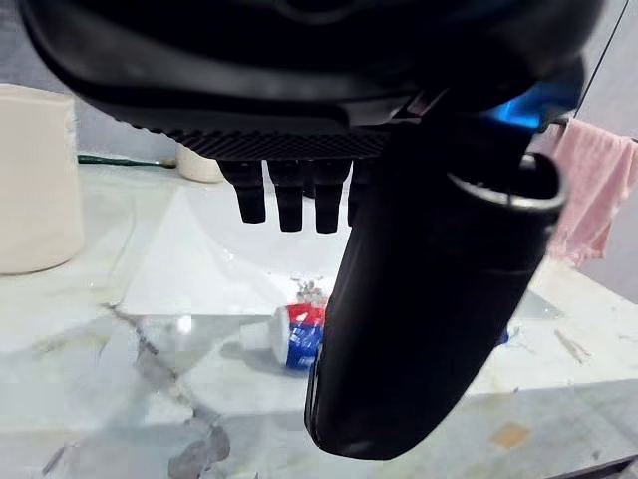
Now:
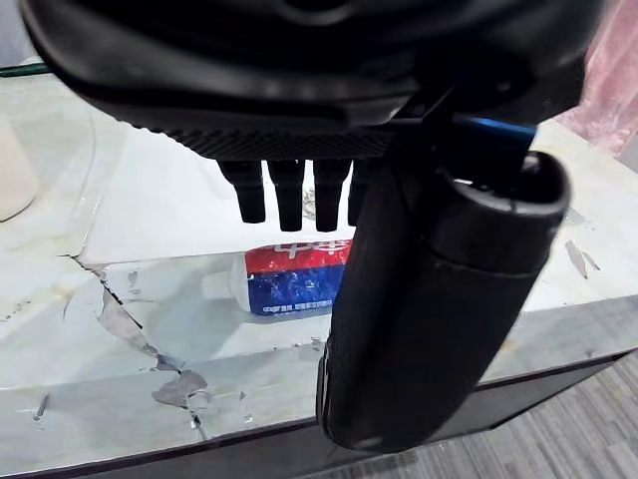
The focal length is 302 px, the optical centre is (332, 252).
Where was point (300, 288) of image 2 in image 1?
hidden
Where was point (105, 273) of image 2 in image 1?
[141, 324]
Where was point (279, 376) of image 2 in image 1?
[302, 452]
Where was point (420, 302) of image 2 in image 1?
on the gripper
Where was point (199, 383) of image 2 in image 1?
[222, 451]
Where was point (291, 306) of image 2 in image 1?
hidden
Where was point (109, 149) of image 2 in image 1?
[147, 224]
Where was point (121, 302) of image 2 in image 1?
[156, 352]
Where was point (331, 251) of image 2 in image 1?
hidden
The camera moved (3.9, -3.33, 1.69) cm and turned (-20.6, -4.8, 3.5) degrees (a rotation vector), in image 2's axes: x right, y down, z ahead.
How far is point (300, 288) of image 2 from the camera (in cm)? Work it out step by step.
Same point in image 1: hidden, so can't triangulate
Depth: about 17.0 cm
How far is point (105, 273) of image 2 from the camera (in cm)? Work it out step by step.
Same point in image 1: (141, 324)
Lens distortion: small
With the camera's turn undone = (141, 324) rotated by (20.6, 4.8, -3.5) degrees = (180, 223)
Disparity in x = 180 - 105 = 75 px
Pixels from centre = 180 - 332 = -152 px
Depth = (focal length * move right - pixels from centre * move ahead) / disparity = (302 * 3.9 - (-152) * 1.69) / 75 = (1177.8 - (-256.88)) / 75 = 1434.68 / 75 = 19.1 cm
